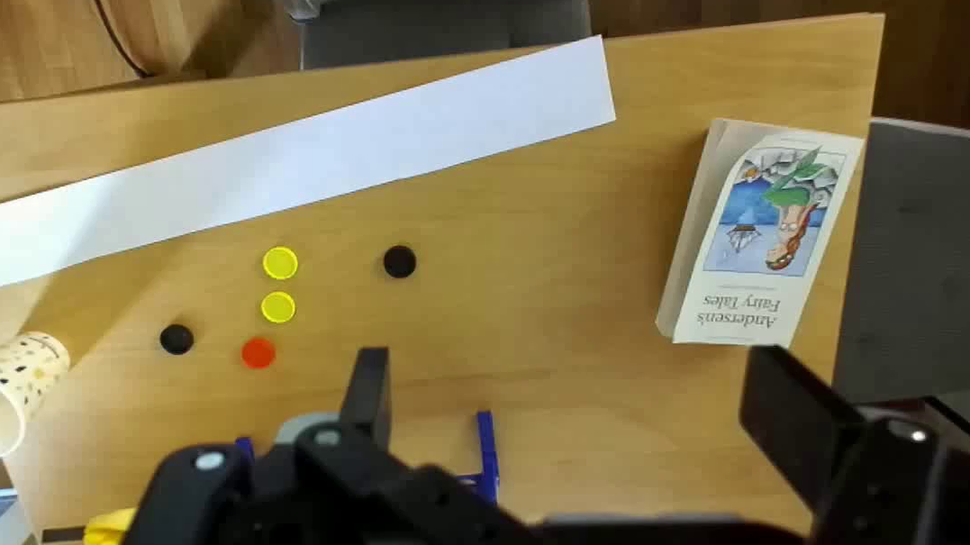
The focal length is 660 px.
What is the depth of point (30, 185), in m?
0.613
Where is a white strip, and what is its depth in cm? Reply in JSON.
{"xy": [299, 164], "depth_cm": 60.8}
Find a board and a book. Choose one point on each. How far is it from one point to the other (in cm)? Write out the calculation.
Board: pixel (486, 466), depth ≈ 66.9 cm
Book: pixel (756, 240), depth ≈ 57.2 cm
Offset across the image ≈ 31.8 cm
Depth offset = 66.9 - 57.2 = 9.7 cm
Distance = sqrt(offset across the image^2 + depth offset^2) = sqrt(31.8^2 + 9.7^2) = 33.2 cm
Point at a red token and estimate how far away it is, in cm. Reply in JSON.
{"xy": [258, 352], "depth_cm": 68.1}
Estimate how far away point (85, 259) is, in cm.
64.2
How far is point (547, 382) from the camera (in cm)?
69.7
